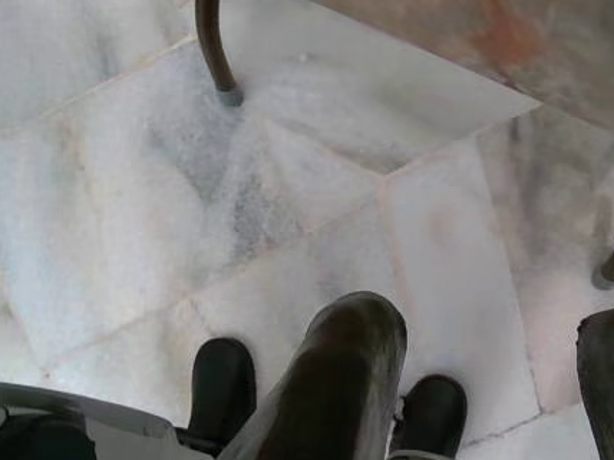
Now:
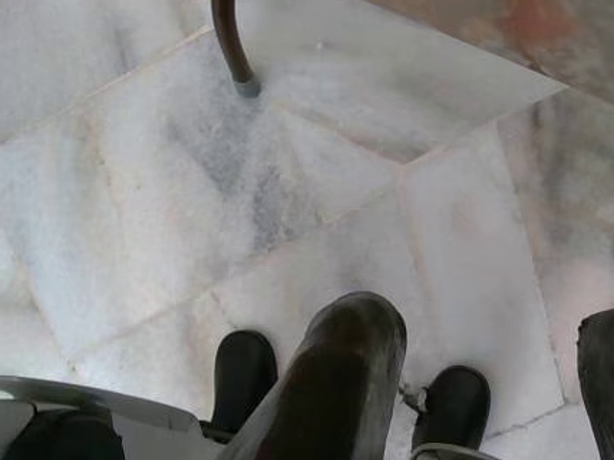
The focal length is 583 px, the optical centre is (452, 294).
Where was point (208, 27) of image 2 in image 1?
[192, 37]
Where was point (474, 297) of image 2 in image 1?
[452, 307]
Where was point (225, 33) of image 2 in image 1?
[209, 42]
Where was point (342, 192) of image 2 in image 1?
[323, 202]
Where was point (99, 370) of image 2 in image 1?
[74, 376]
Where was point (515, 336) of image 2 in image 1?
[493, 345]
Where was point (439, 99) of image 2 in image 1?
[420, 112]
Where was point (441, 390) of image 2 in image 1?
[418, 399]
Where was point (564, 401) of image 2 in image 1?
[540, 411]
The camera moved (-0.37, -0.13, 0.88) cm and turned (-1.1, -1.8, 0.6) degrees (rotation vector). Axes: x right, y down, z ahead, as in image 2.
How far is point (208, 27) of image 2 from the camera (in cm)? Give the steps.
Match in image 1: (192, 37)
Lens distortion: small
Without the rotation = (192, 37) rotated by (1.1, 1.8, -0.6) degrees = (209, 30)
Parallax in y = 30 - 27 = 3 px, too small to triangulate
Depth ≈ 67.1 cm
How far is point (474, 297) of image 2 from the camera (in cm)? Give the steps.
Match in image 1: (452, 307)
Lens distortion: small
Without the rotation = (452, 307) rotated by (1.1, 1.8, -0.6) degrees = (470, 296)
Parallax in x = 470 - 474 = -4 px, too small to triangulate
Depth ≈ 64.9 cm
